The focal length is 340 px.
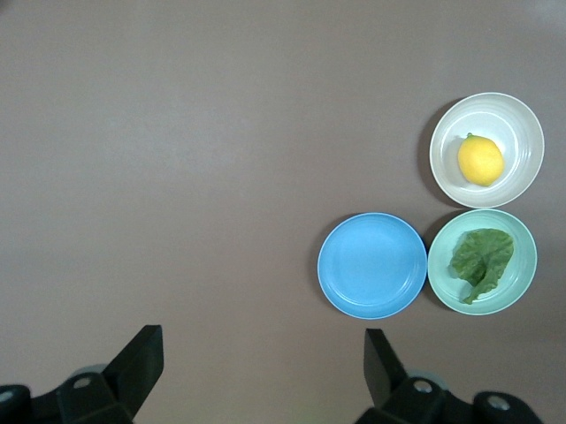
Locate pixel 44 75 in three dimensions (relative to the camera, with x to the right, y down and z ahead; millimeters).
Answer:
(-423, -247, 596)

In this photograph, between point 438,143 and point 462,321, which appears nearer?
point 438,143

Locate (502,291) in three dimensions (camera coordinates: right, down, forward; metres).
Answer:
(0.404, 0.142, 0.633)

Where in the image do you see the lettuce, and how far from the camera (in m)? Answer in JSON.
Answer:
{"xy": [482, 258], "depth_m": 0.626}

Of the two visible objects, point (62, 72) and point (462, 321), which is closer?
point (62, 72)

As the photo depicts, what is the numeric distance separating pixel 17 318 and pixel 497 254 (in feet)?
2.990

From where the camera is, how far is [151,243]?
63.5cm

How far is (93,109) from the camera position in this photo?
0.604m

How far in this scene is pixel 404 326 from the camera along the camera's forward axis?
25.69 inches

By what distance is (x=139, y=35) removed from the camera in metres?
0.587

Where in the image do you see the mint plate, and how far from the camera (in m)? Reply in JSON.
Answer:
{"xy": [523, 283], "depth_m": 0.624}

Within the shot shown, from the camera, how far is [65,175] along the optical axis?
61.9 centimetres

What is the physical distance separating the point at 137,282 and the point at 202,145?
0.287m

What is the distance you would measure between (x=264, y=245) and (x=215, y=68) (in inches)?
12.77

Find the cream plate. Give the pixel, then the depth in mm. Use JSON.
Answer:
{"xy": [522, 132], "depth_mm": 592}

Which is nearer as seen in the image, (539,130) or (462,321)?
(539,130)

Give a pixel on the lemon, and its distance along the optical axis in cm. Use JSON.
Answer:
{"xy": [479, 159], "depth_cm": 55.5}

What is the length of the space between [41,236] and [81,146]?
188 mm

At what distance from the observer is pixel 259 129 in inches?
23.90

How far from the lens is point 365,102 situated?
600 mm

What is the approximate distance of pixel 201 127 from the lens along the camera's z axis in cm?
60.7
